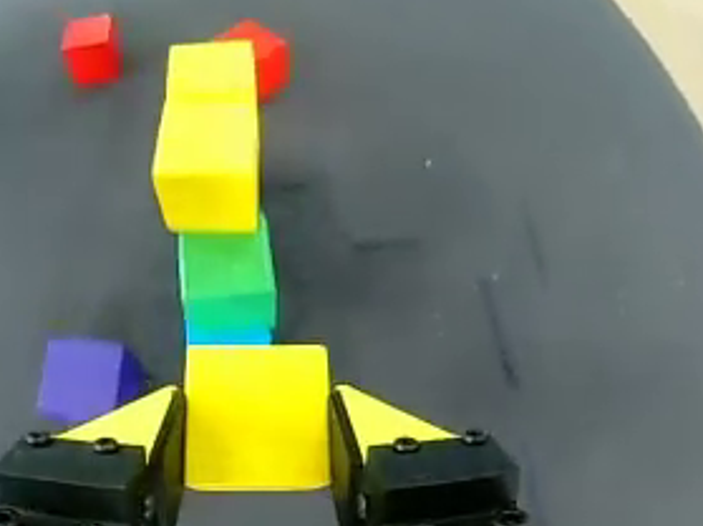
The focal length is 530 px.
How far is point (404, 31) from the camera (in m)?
0.336
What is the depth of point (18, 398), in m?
0.197
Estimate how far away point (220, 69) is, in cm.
17.8
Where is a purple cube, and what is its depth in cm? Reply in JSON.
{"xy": [89, 376], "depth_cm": 17.4}
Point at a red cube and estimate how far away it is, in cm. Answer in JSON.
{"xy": [89, 36], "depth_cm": 29.3}
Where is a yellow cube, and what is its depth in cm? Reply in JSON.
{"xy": [255, 401], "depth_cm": 10.7}
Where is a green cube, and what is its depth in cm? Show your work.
Location: (228, 275)
Edge pixels: (179, 283), (272, 273)
Span in the image = sqrt((272 - 179)^2 + (283 - 273)^2) = 94 px
Physical span: about 2.9 cm
Depth = focal length * physical span / span in the image = 530 * 2.9 / 94 = 16.4 cm
